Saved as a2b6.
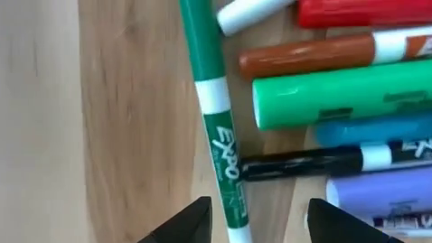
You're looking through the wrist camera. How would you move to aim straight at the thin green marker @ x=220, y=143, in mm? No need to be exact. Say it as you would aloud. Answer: Left: seventeen millimetres, up: twenty-five millimetres.
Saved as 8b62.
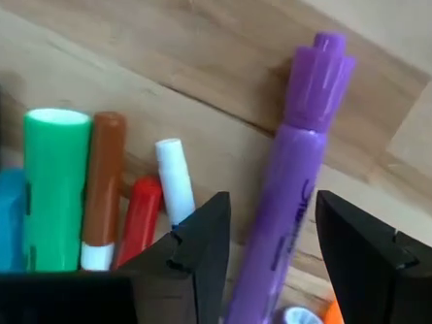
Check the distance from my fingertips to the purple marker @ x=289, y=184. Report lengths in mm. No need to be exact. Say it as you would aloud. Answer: Eleven millimetres.
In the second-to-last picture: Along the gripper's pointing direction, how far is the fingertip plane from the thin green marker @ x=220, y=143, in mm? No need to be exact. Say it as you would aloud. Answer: Seven millimetres.
